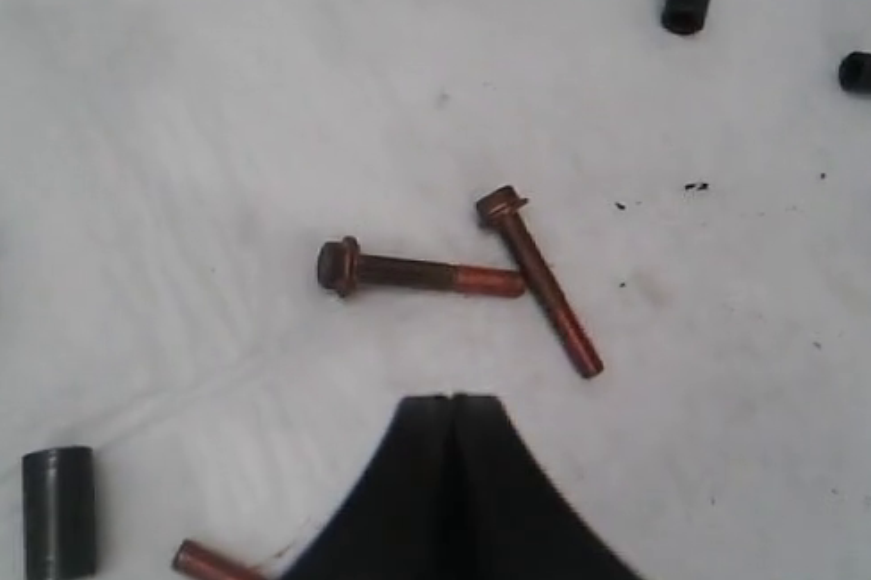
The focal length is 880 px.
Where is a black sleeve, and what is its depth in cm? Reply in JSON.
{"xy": [58, 513], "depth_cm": 22.9}
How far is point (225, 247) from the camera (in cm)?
28.1
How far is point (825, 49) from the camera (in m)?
0.411
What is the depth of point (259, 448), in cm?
26.5
